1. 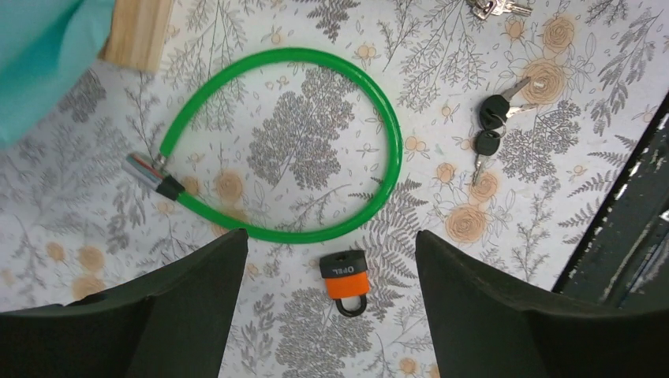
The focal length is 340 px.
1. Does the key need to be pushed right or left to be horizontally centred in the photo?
left
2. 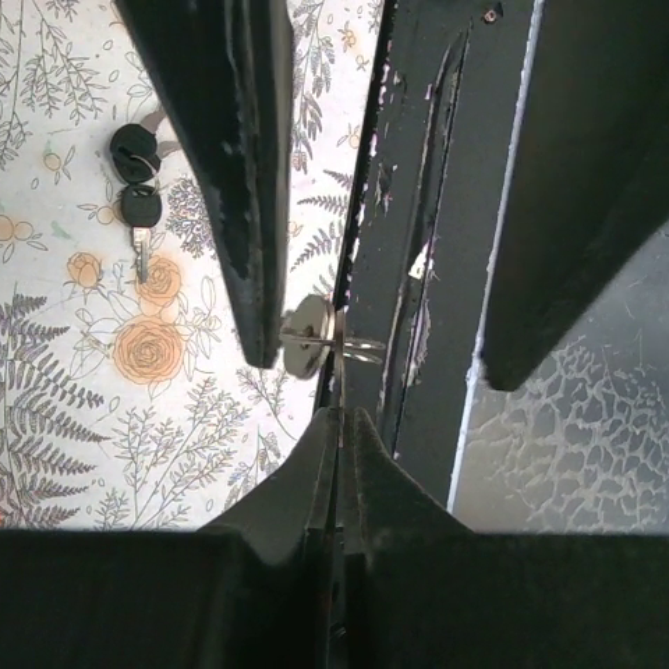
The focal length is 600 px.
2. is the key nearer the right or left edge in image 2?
left
